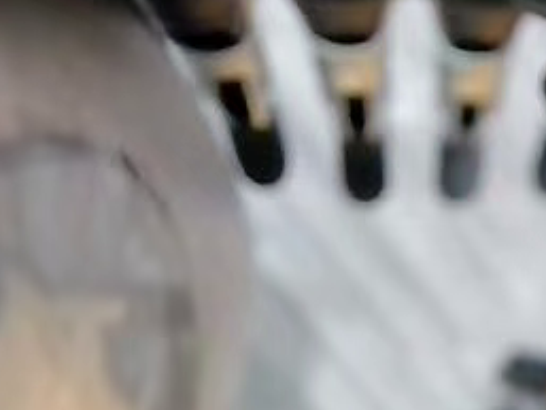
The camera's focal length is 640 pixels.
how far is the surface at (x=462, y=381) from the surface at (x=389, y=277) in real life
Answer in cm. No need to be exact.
15
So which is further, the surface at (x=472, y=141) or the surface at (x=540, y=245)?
surface at (x=540, y=245)
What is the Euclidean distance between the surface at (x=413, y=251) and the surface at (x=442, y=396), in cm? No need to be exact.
17
